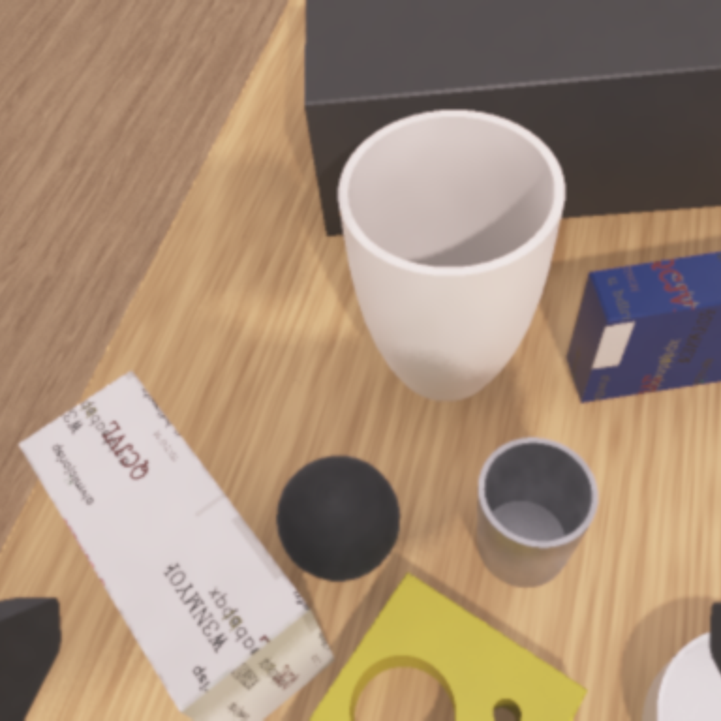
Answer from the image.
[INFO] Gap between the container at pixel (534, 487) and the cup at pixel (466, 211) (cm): 3 cm
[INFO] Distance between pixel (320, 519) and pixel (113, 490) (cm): 6 cm
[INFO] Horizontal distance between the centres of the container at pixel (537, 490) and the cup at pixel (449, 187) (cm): 8 cm
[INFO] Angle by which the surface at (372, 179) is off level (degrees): 89°
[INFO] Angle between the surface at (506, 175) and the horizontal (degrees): 89°
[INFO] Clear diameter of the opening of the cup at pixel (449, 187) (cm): 6 cm
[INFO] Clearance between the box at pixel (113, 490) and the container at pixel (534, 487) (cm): 6 cm
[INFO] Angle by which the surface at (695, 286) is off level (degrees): 0°
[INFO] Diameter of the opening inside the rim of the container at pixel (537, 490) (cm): 3 cm
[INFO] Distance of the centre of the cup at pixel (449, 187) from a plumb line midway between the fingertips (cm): 14 cm
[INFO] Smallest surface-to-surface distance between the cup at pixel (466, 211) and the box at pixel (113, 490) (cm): 7 cm
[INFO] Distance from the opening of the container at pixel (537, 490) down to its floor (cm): 4 cm
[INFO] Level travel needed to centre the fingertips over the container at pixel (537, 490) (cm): 7 cm
